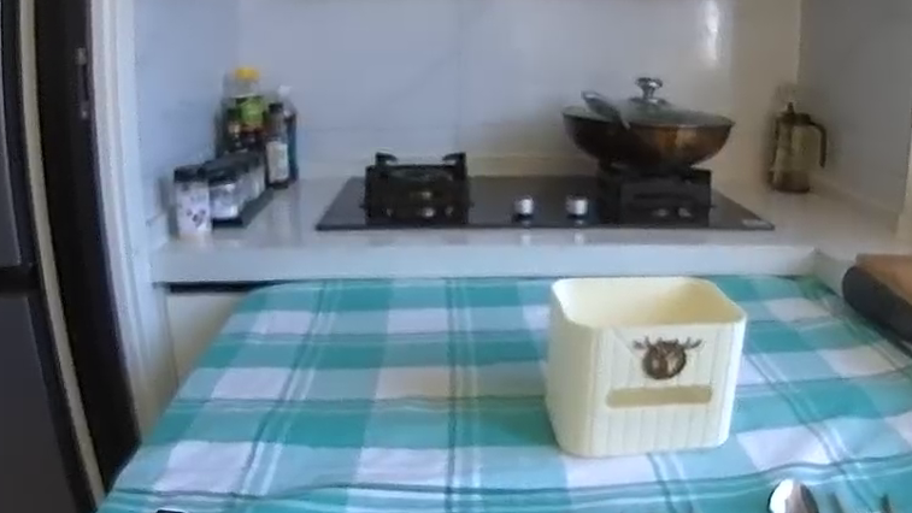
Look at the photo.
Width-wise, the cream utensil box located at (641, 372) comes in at 0.17 metres.
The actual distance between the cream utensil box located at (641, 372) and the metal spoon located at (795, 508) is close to 0.17 metres.
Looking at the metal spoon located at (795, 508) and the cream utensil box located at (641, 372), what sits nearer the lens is the metal spoon.
